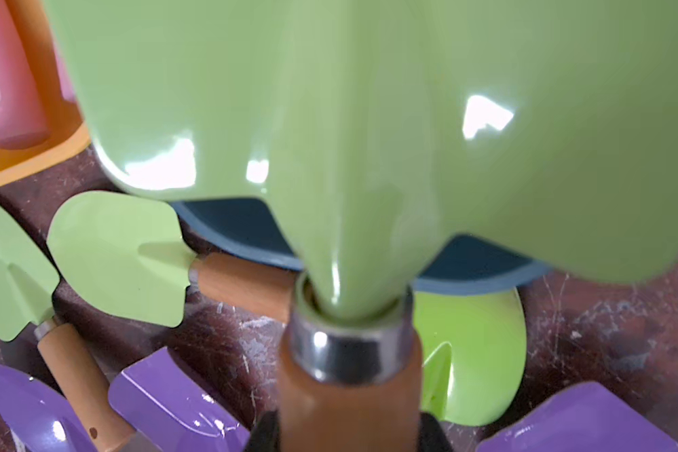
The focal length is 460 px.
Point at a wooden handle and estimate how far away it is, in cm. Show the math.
Pixel: (75, 371)
Endpoints: (50, 329), (121, 446)
Size in pixels = sqrt((121 - 50)^2 + (446 - 329)^2) = 137 px
Real size ≈ 8.1 cm
Depth = focal length * real size / size in pixels = 460 * 8.1 / 137 = 27.2 cm
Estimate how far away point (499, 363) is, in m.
0.22
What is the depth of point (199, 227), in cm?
17.7
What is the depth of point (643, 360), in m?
0.21
